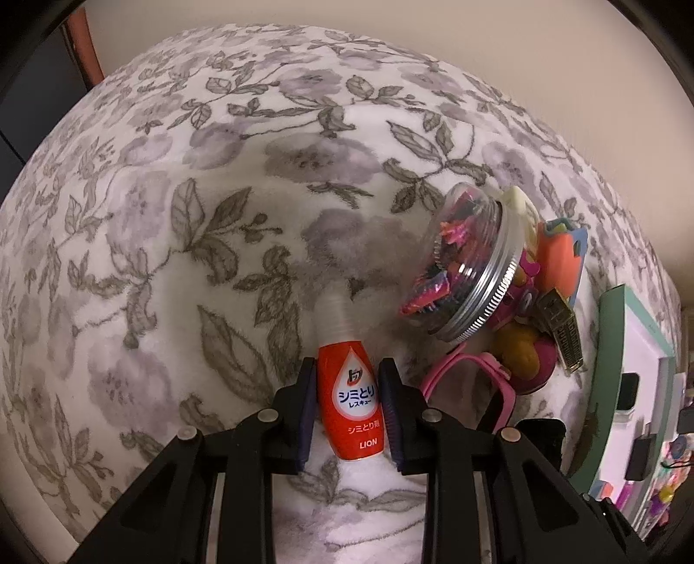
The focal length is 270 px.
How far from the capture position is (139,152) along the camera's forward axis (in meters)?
0.155

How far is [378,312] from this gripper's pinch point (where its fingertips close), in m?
0.033

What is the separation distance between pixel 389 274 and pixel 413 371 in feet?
0.177

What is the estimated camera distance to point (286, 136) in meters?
0.168

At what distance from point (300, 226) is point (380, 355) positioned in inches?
3.30

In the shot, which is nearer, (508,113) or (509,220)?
(509,220)

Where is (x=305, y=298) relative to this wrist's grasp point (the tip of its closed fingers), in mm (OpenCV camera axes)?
(-21, -35, 6)

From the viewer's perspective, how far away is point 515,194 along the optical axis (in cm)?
13.9

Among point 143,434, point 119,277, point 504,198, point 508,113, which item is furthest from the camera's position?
point 508,113

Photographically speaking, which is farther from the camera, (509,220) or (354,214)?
(354,214)

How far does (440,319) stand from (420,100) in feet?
0.747

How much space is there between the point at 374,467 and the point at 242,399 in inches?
2.97

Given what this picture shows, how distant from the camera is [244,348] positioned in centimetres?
12.6

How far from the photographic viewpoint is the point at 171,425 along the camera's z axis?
0.359 ft

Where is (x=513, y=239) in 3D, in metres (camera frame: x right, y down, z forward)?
(0.060, -0.021, 0.081)

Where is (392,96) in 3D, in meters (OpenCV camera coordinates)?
(0.044, -0.190, 0.196)

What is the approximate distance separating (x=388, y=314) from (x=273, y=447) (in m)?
0.090

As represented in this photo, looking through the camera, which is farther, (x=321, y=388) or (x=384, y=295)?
(x=384, y=295)

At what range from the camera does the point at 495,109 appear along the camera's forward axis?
215 millimetres

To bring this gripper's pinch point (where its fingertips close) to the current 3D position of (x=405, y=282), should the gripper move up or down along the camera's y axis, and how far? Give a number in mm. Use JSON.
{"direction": "up", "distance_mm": 44}

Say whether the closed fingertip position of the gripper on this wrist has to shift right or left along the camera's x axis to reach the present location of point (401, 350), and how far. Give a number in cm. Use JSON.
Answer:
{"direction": "right", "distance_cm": 2.9}

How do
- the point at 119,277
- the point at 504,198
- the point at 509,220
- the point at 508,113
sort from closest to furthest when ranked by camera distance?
the point at 509,220
the point at 119,277
the point at 504,198
the point at 508,113

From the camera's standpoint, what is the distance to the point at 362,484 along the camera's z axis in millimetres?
113

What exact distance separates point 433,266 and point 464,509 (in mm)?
78

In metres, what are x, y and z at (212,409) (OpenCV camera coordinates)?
(-0.068, 0.057, 0.115)

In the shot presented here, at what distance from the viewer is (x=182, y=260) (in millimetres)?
135

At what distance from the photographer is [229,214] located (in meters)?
0.145
